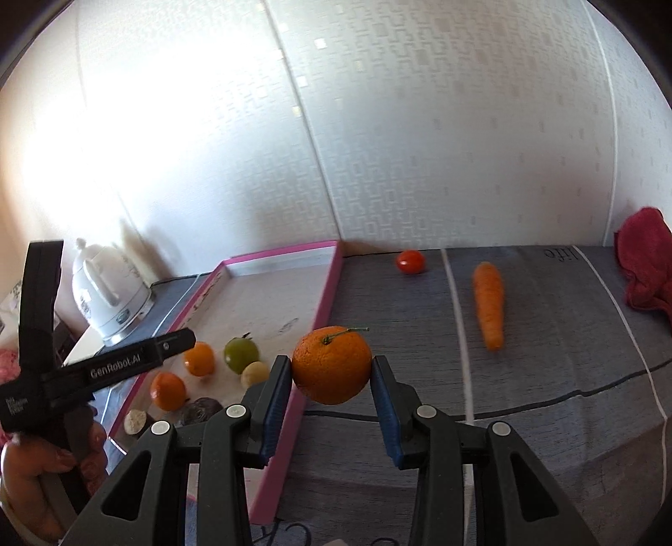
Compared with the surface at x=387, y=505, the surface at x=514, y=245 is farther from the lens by 0.145 m.
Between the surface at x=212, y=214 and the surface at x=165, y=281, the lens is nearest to the surface at x=212, y=214.
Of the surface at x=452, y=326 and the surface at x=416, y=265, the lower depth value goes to the surface at x=452, y=326.
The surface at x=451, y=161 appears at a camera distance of 0.222 m.
